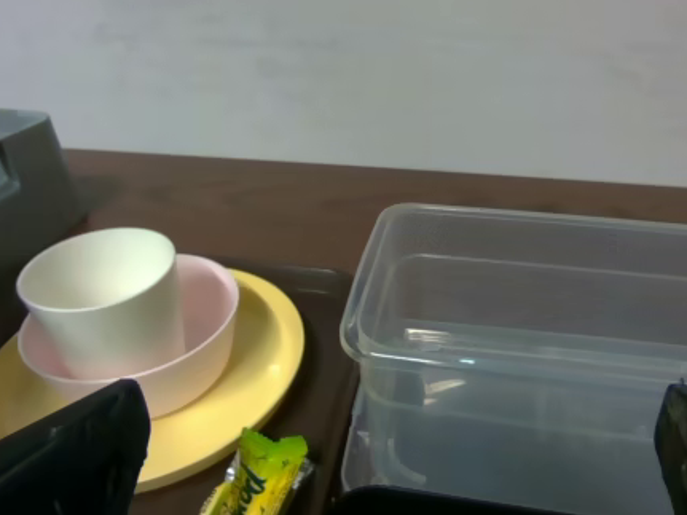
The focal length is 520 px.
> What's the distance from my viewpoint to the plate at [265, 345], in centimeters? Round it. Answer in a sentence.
I'd estimate 34 centimetres.
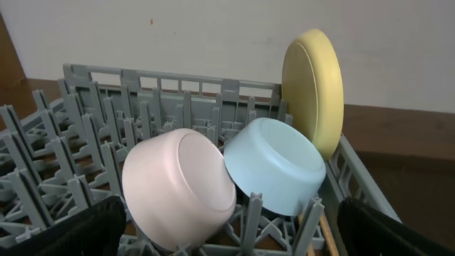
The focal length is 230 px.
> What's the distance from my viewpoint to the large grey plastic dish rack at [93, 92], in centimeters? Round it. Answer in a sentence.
I'd estimate 42 centimetres.
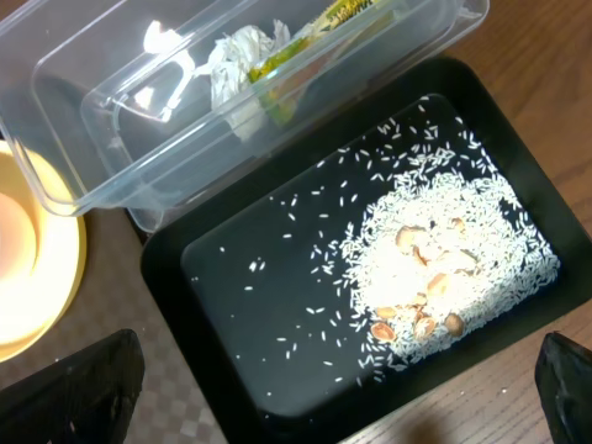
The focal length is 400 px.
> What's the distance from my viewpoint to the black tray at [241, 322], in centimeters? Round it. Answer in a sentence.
I'd estimate 31 centimetres.
